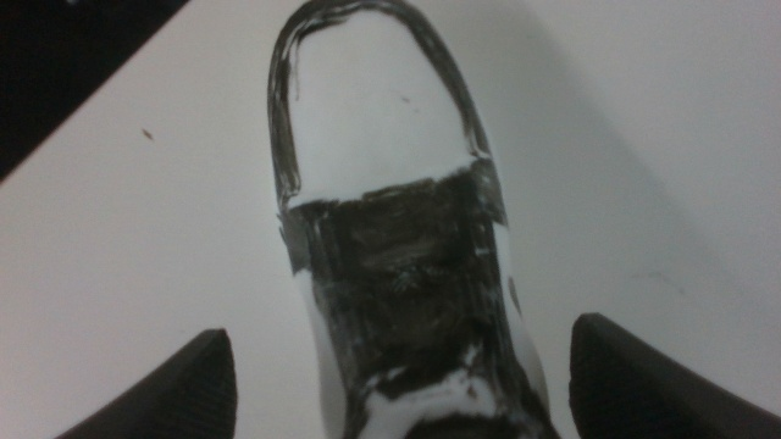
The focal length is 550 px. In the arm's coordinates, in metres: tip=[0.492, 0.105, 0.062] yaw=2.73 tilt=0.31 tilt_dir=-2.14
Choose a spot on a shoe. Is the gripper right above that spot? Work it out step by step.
Shoe: at (388, 193)
Where the gripper would land: (413, 354)
Gap right in the image ≈ -0.004 m
Gap up in the image ≈ 0.035 m
Image right, in the arm's axes = (cos(yaw), sin(yaw)) = (cos(2.73), sin(2.73)) = (-0.916, 0.400)
Image up, in the arm's axes = (-sin(yaw), cos(yaw)) = (-0.400, -0.916)
Move = gap right · image right + gap up · image up = -0.004 · (-0.916, 0.400) + 0.035 · (-0.400, -0.916) = (-0.010, -0.034) m
Goal = tip + move = (0.492, 0.105) + (-0.010, -0.034) = (0.482, 0.071) m
Length of the move = √((-0.010)² + (-0.034)²) = 0.035 m
Lined up (within 0.02 m)? 0.035 ≥ 0.02, so no
